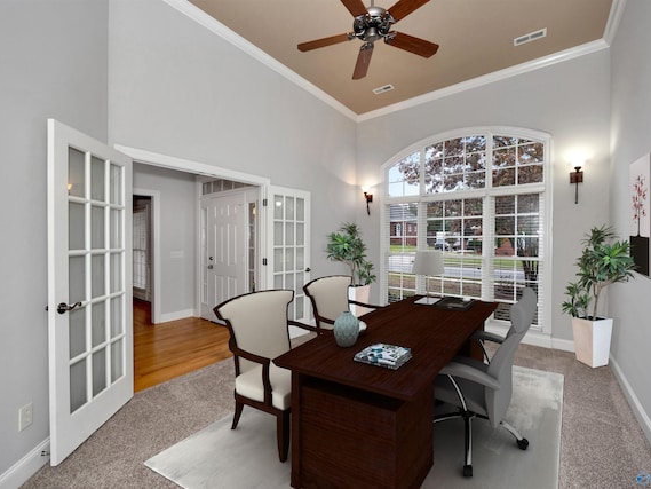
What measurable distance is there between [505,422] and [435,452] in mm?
632

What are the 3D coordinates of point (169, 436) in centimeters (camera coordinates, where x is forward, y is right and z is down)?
(222, -108, 133)

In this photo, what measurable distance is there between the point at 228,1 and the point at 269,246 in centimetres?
266

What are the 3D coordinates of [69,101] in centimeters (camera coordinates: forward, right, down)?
(220, -178, -99)

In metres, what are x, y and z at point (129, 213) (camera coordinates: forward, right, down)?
(2.72, -1.67, -0.26)

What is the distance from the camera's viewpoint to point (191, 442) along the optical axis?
216 cm

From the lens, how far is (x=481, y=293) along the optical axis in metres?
4.78

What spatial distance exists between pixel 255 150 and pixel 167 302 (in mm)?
3025

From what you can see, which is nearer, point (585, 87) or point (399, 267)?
point (585, 87)

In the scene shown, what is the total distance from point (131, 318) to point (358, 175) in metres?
4.46

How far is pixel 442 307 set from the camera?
299 cm

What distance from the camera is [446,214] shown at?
16.7 ft

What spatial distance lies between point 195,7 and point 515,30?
11.3ft

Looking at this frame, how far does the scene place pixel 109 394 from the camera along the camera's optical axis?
2.42 meters

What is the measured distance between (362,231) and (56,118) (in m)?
4.62

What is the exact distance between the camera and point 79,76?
90.1 inches

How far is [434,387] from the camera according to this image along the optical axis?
6.84ft

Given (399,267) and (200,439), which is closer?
(200,439)

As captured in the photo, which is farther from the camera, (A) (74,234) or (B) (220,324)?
(B) (220,324)

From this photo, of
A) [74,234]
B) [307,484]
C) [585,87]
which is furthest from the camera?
[585,87]

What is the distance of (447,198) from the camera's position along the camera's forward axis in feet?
16.5

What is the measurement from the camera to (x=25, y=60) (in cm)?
187

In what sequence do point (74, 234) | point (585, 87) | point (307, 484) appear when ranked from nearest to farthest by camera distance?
point (307, 484), point (74, 234), point (585, 87)
